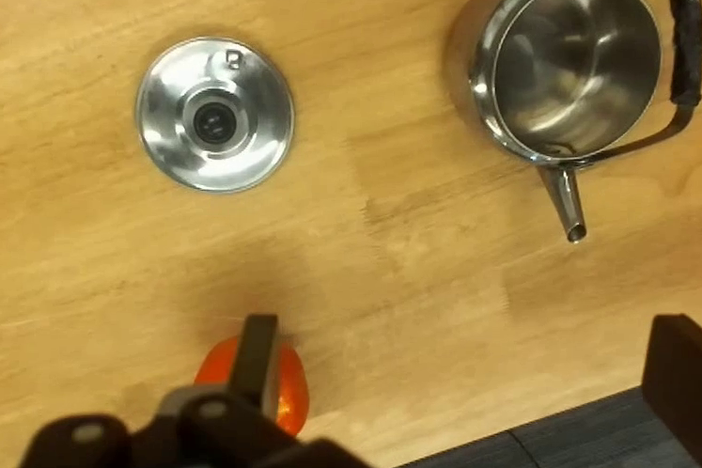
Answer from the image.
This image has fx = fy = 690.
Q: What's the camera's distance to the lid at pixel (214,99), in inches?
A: Around 16.1 in.
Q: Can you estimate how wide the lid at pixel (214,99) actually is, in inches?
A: Around 3.7 in.
